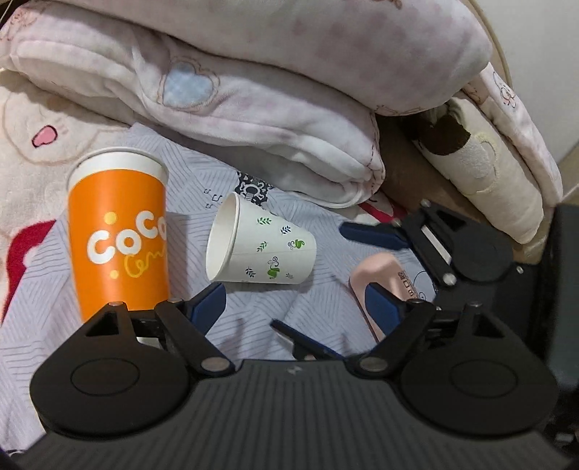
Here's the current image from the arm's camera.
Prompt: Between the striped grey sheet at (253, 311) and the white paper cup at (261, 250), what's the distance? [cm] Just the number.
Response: 6.0

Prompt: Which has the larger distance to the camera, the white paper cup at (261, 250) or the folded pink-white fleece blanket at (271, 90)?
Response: folded pink-white fleece blanket

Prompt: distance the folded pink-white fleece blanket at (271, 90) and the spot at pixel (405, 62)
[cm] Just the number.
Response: 14.2

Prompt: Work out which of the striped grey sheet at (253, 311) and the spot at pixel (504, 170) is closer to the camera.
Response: striped grey sheet at (253, 311)

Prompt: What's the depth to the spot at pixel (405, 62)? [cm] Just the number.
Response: 21.7

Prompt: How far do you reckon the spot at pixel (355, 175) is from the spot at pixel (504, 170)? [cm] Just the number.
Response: 35.3

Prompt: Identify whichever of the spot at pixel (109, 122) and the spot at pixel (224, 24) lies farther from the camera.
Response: spot at pixel (109, 122)

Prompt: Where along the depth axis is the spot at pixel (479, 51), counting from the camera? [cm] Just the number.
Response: 20.2

